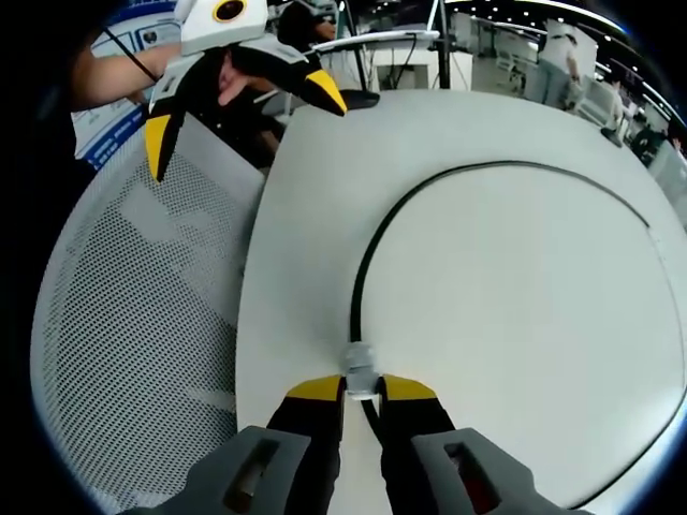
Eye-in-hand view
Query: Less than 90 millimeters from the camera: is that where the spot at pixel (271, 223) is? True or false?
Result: False
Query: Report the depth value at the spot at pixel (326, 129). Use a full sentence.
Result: Looking through the camera, the spot at pixel (326, 129) is about 303 millimeters away.
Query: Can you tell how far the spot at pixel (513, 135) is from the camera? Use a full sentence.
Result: Relative to the camera, the spot at pixel (513, 135) sits at a depth of 242 millimeters.
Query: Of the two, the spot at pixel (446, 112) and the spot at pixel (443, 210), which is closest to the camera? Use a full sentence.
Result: Looking at the spot at pixel (446, 112) and the spot at pixel (443, 210), the camera sits closer to the spot at pixel (443, 210).
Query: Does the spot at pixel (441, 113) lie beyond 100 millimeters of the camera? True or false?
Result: True
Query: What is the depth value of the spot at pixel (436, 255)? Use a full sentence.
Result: Measured from the camera, the spot at pixel (436, 255) is 161 millimeters away.
